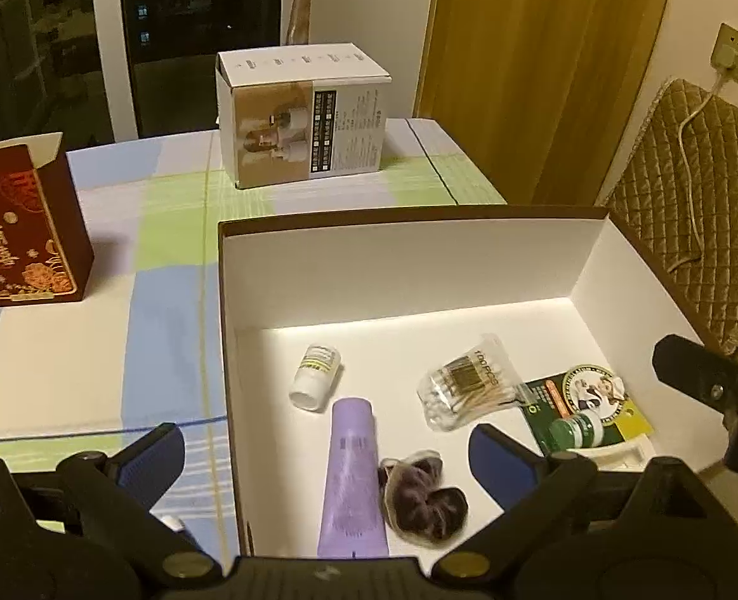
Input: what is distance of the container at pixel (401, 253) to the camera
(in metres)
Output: approx. 0.369 m
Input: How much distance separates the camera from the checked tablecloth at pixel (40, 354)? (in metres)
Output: approx. 0.344 m
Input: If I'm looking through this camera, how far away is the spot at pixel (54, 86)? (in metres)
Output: approx. 1.411 m
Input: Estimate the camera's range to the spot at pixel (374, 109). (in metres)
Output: approx. 0.521 m
